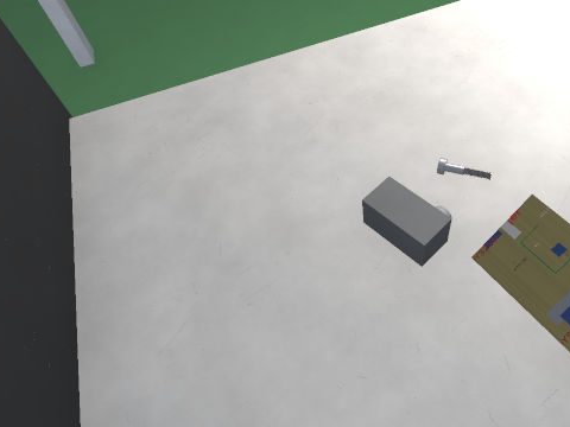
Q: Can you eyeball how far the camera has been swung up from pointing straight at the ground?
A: 36 deg.
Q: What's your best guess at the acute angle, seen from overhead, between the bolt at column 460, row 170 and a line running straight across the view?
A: 23 deg.
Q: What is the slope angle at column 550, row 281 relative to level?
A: 35 deg.
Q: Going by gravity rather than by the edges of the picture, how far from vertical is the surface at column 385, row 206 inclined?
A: 89 deg.
